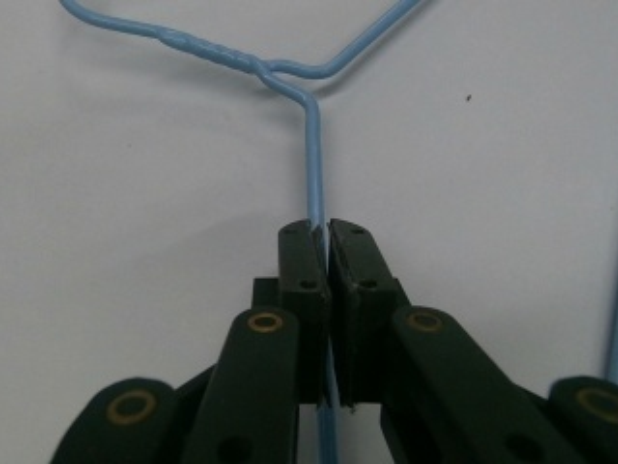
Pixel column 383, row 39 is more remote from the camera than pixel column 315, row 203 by 0.035 meters.
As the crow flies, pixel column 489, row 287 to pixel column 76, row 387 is 0.111 meters.
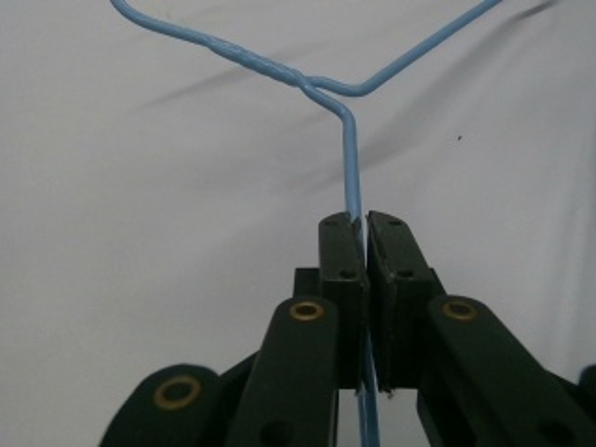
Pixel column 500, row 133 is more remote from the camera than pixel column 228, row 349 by 0.025 meters.
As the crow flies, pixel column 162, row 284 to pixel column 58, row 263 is 0.045 meters.
